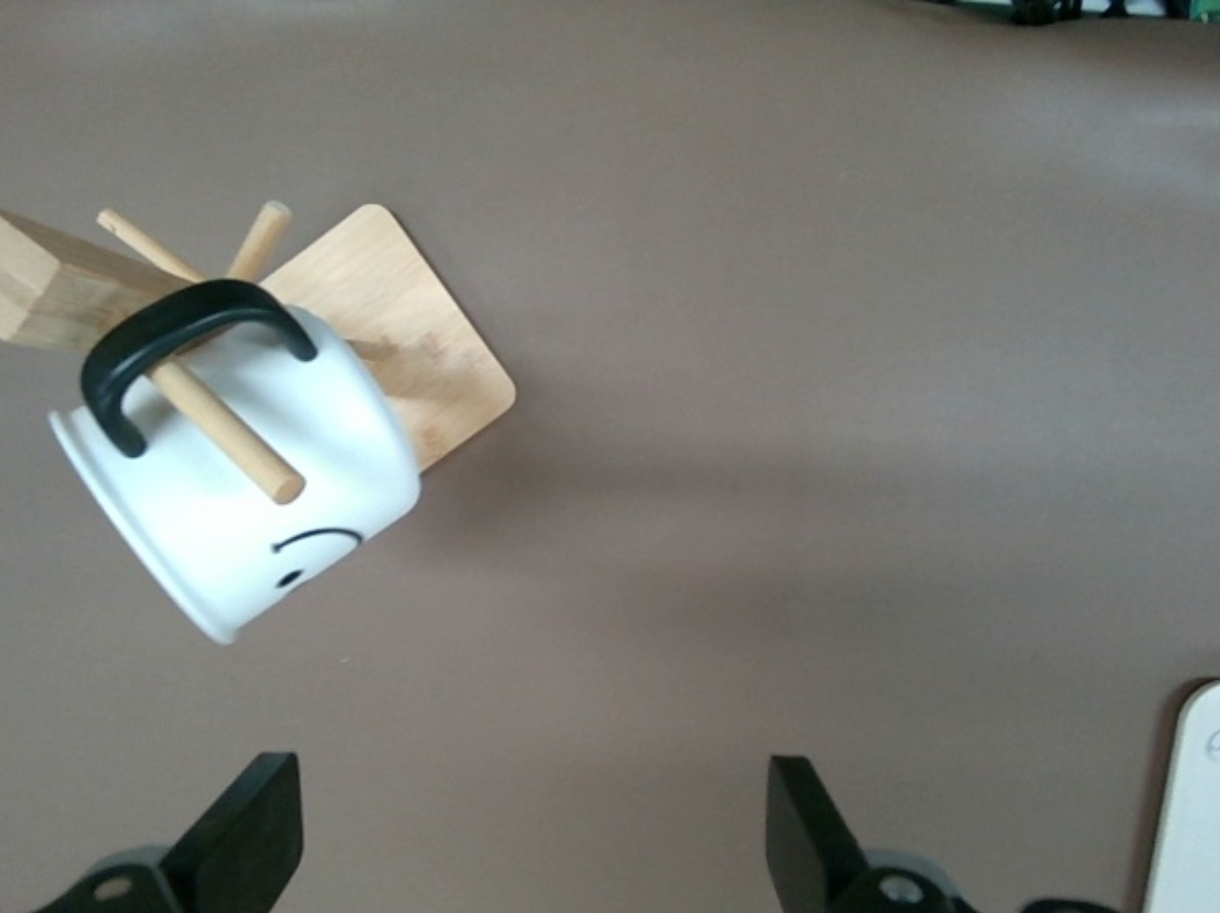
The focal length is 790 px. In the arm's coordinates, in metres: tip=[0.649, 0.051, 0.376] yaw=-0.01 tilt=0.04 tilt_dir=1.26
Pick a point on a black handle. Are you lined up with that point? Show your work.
Black handle: at (203, 307)
Where the gripper would land: (565, 560)
Error right in the image ≈ -0.091 m
Error up in the image ≈ 0.113 m
Image right, in the arm's axes = (cos(yaw), sin(yaw)) = (cos(-0.01), sin(-0.01)) = (1.000, -0.010)
Image up, in the arm's axes = (-sin(yaw), cos(yaw)) = (0.010, 1.000)
Move = error right · image right + error up · image up = -0.091 · (1.000, -0.010) + 0.113 · (0.010, 1.000) = (-0.090, 0.114) m
Goal = tip + move = (0.649, 0.051) + (-0.090, 0.114) = (0.559, 0.165) m
Distance to move = √((-0.090)² + 0.114²) = 0.145 m
Lined up (within 0.02 m)? 0.145 ≥ 0.02, so no
